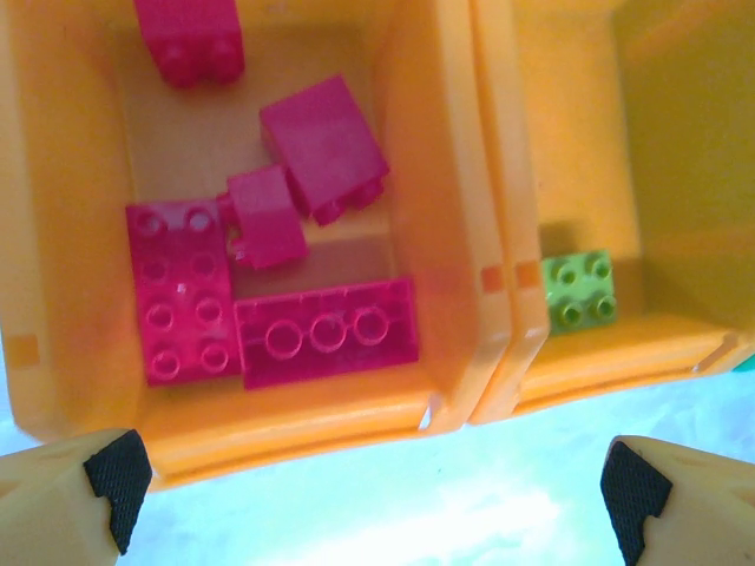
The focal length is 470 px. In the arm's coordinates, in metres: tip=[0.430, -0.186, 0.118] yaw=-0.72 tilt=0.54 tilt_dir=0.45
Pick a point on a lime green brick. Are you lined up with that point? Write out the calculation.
Lime green brick: at (578, 288)
Spot straight below the gripper: (330, 398)
Error right in the image ≈ 0.104 m
Error up in the image ≈ 0.039 m
Image right, in the arm's axes = (cos(yaw), sin(yaw)) = (cos(-0.72), sin(-0.72)) = (0.752, -0.659)
Image up, in the arm's axes = (-sin(yaw), cos(yaw)) = (0.659, 0.752)
Move = error right × image right + error up × image up = 0.104 × (0.752, -0.659) + 0.039 × (0.659, 0.752) = (0.104, -0.039) m
Goal = tip + move = (0.430, -0.186) + (0.104, -0.039) = (0.534, -0.225) m
Length of the move = √(0.104² + (-0.039)²) = 0.111 m
Lined up (within 0.02 m)? 0.111 ≥ 0.02, so no
